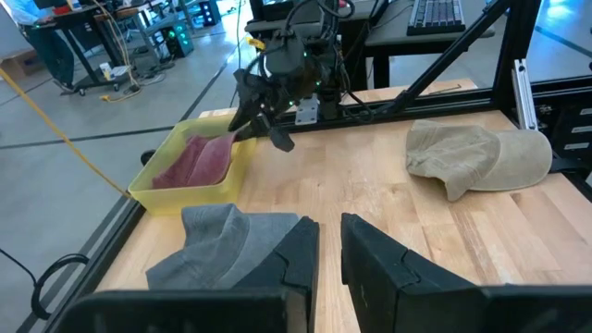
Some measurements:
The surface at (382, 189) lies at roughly 20.1 inches from the camera.
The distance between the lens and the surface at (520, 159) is 18.2 inches.
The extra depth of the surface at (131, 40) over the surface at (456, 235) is 164.9 inches.
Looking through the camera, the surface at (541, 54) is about 109.2 inches away.
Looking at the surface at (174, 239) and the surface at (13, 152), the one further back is the surface at (13, 152).
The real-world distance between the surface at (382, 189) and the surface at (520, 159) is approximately 8.4 inches.
